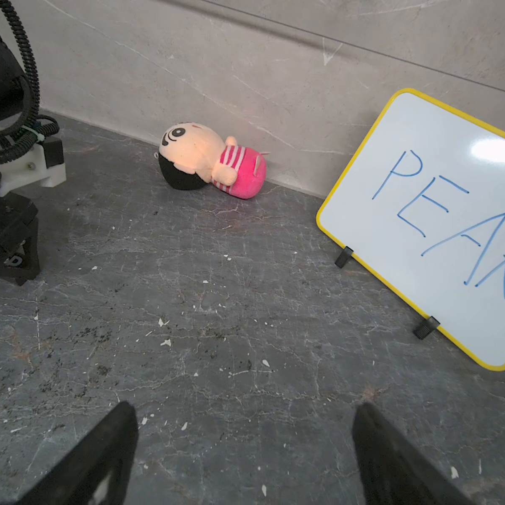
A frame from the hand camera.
How big is the gap between the gripper tips and the yellow-rimmed whiteboard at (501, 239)?
1) 82.1 centimetres
2) 37.6 centimetres
2
Which way in the onboard image, up or down, gets the tool pointing at the plush doll?
1) up
2) down
1
In the direction the gripper is pointing, how far off is the plush doll?
1) 37.8 centimetres
2) 71.9 centimetres
1
Need the left-right offset of the plush doll wrt the fingertips.
1) 8.2 centimetres left
2) 8.2 centimetres right
1
